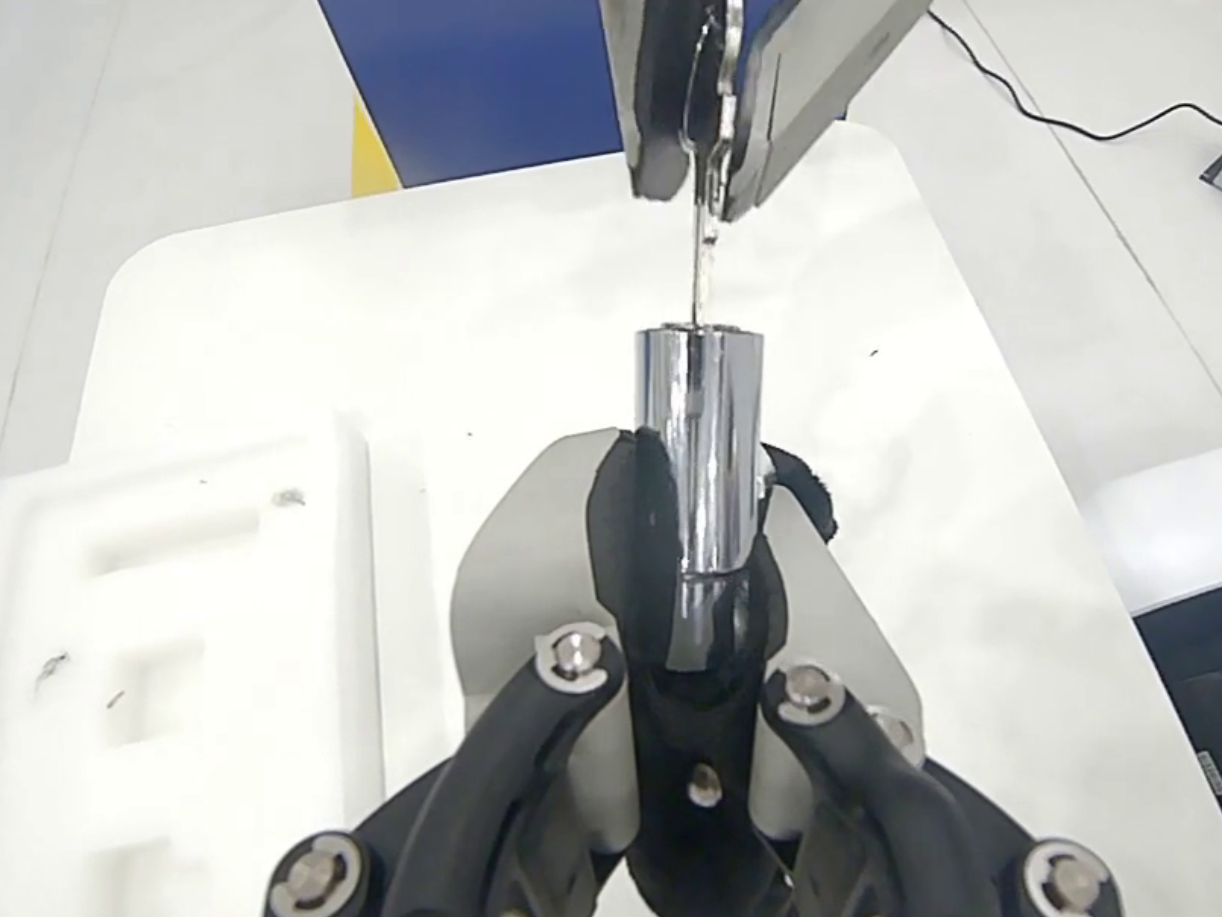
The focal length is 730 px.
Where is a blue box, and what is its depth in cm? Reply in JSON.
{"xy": [457, 3], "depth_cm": 49.7}
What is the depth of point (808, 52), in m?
0.087
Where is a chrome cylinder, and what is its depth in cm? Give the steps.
Location: (708, 365)
Endpoints: (696, 668), (700, 325)
Size in pixels = sqrt((700 - 696)^2 + (668 - 325)^2) = 343 px
Actual size: about 5.1 cm
Depth = focal length * actual size / size in pixels = 730 * 5.1 / 343 = 10.9 cm
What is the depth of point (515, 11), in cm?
50.9
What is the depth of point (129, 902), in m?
0.304
